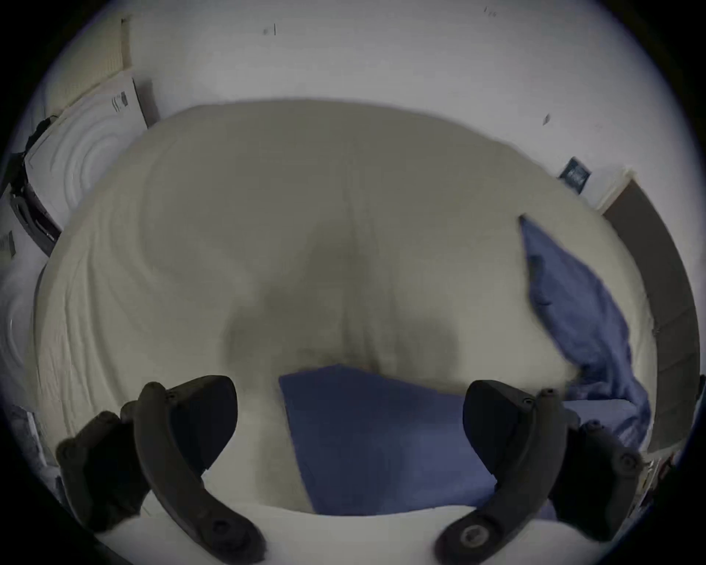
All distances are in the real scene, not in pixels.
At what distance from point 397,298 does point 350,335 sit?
0.05 metres

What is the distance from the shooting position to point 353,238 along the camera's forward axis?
17.9 centimetres

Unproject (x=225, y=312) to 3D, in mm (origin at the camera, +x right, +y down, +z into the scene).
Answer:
(-93, 22, 134)

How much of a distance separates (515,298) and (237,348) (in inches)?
9.68

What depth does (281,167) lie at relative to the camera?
9.11 inches

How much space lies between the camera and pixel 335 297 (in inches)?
5.88

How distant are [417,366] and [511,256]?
0.18 meters

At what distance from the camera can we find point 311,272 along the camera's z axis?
6.22 inches

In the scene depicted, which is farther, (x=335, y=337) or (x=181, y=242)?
(x=181, y=242)

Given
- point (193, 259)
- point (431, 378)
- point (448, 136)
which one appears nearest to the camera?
point (431, 378)

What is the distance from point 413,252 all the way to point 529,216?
263 mm

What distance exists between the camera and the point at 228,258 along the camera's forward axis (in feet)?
0.51

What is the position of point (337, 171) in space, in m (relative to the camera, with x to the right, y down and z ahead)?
(-0.020, -0.139, 0.234)

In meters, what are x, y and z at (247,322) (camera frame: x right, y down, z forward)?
(-0.074, 0.027, 0.133)

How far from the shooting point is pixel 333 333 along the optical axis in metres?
0.14

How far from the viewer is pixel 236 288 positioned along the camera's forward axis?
144 millimetres

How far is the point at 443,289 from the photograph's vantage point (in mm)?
163

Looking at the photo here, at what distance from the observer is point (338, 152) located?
26.4 cm

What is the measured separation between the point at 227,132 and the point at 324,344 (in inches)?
18.45

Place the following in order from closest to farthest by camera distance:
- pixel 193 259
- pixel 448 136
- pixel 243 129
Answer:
pixel 193 259
pixel 243 129
pixel 448 136

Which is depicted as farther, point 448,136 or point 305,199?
point 448,136

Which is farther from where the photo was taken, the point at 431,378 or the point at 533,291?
the point at 533,291

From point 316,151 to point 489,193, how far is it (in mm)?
273
